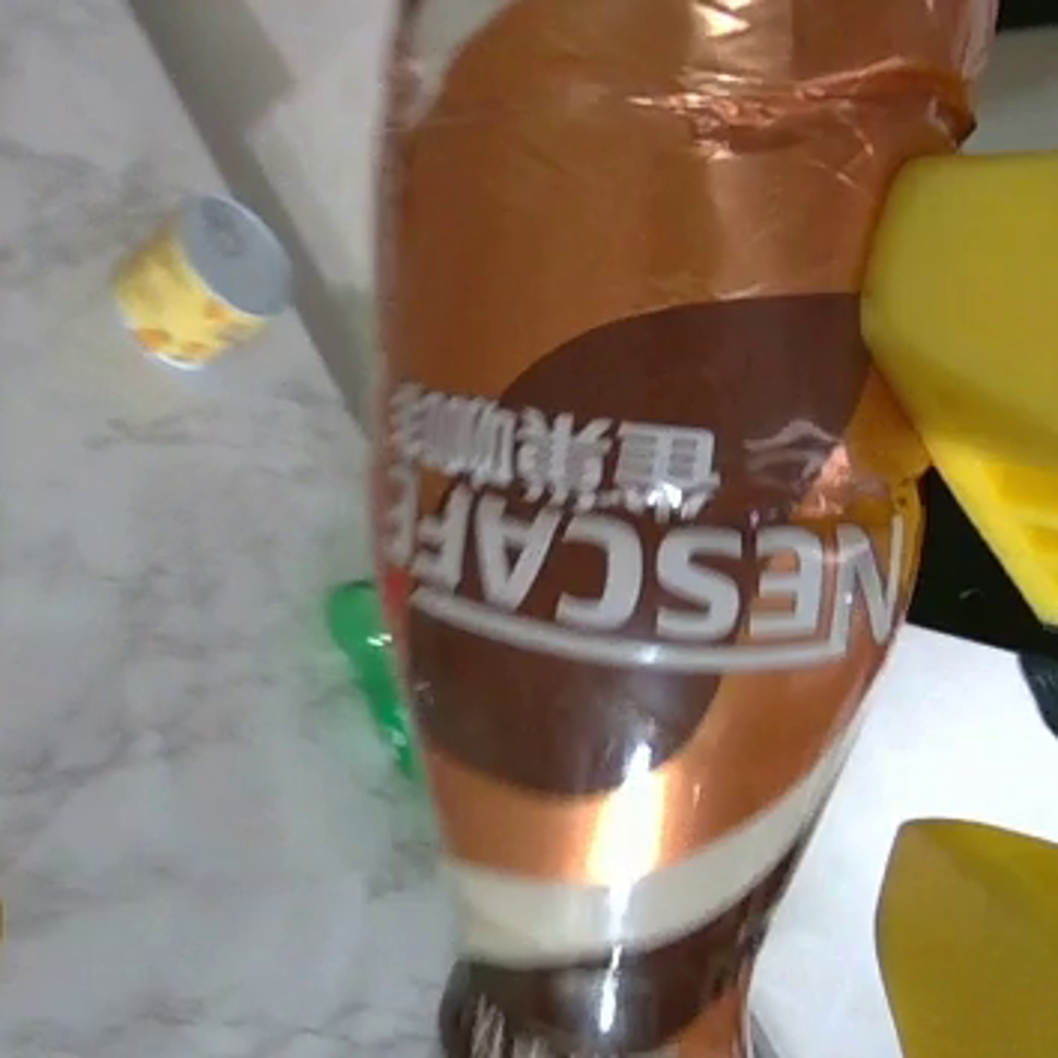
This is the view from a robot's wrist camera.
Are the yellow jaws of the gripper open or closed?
Open, with the jaws apart

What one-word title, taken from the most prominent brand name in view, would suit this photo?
Nescafé

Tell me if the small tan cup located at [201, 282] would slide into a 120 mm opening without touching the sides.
yes

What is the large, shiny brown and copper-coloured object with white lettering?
A drink bottle

